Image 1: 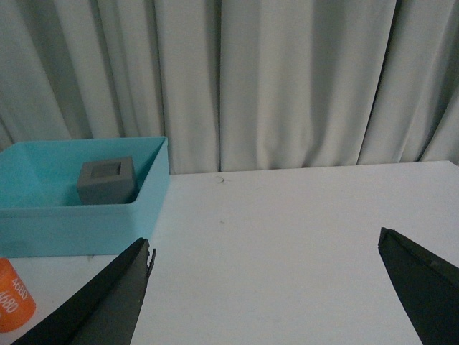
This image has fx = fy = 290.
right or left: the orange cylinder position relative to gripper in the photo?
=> Left
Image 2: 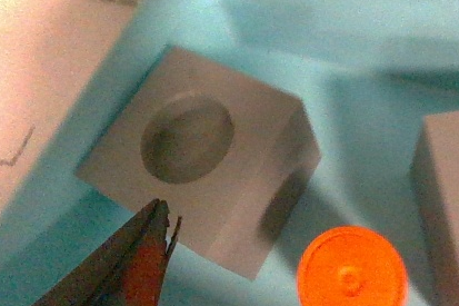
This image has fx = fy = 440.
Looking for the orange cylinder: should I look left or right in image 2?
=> Right
